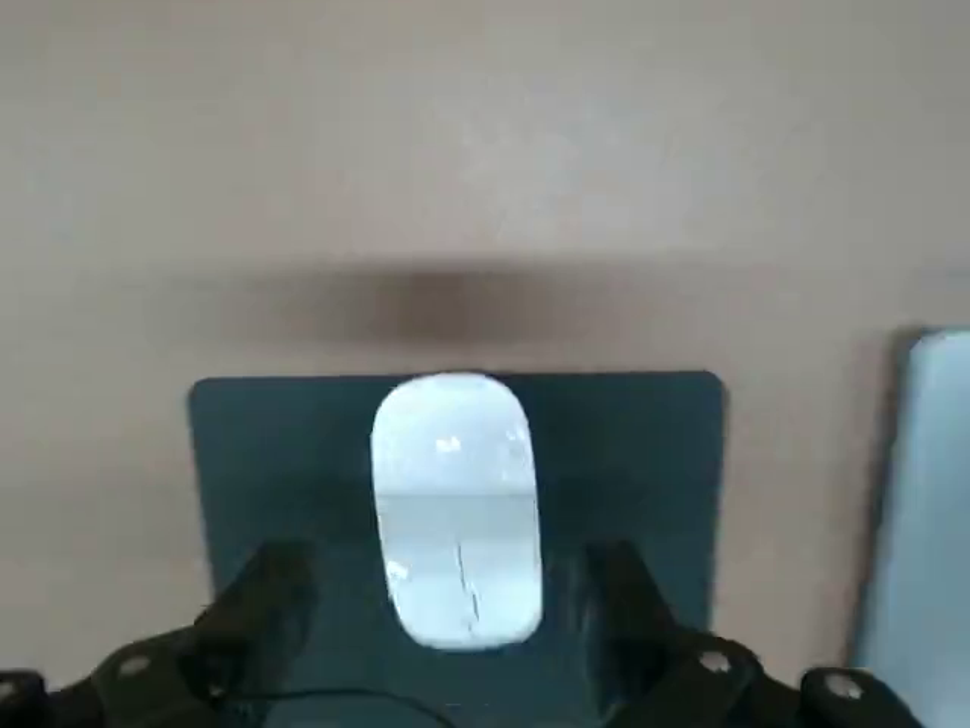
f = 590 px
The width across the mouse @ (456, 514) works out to 5.7 centimetres.
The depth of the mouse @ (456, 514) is 20.7 centimetres.
